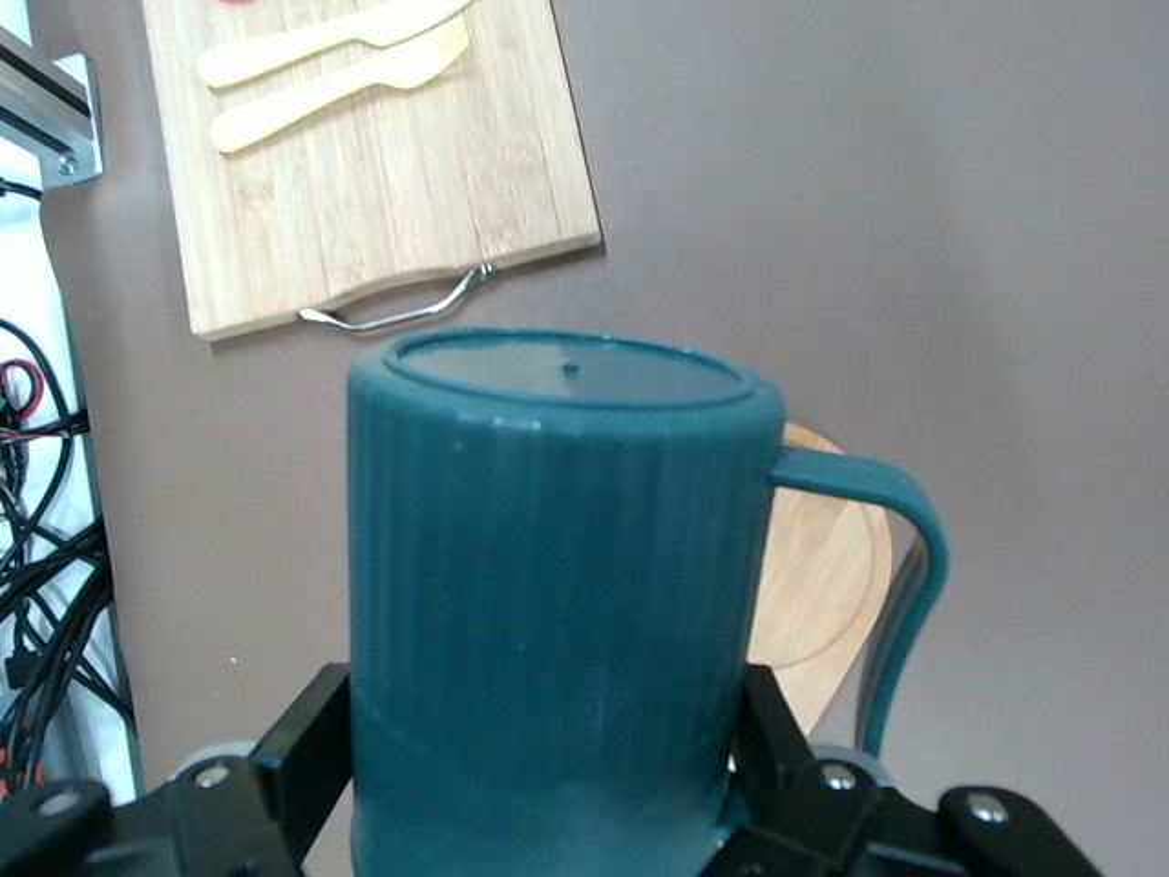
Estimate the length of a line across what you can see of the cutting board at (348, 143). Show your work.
Physical size: about 23.9 cm
Opposite edges: (169, 171), (572, 110)
Size in pixels = sqrt((572 - 169)^2 + (171 - 110)^2) = 408 px
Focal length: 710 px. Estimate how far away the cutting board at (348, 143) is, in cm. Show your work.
Distance = focal length * physical size / size in pixels = 710 * 23.9 / 408 = 41.6 cm
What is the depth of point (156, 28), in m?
0.421
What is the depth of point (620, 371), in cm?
12.1
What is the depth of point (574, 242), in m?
0.386
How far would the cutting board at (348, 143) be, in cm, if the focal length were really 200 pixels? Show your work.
Distance = focal length * physical size / size in pixels = 200 * 23.9 / 408 = 11.7 cm
